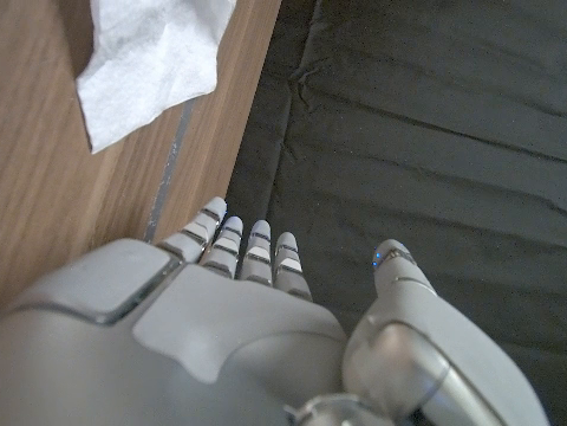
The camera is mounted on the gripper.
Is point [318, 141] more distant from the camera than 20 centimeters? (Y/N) Y
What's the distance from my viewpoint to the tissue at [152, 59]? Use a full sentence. Looking through the camera, the tissue at [152, 59] is about 17 centimeters away.
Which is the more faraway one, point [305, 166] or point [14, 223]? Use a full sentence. In this photo, of point [305, 166] and point [14, 223], the more distant one is point [305, 166].
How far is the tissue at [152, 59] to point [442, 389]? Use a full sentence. Measured in 3D, the distance from the tissue at [152, 59] to point [442, 389] is 21 centimeters.
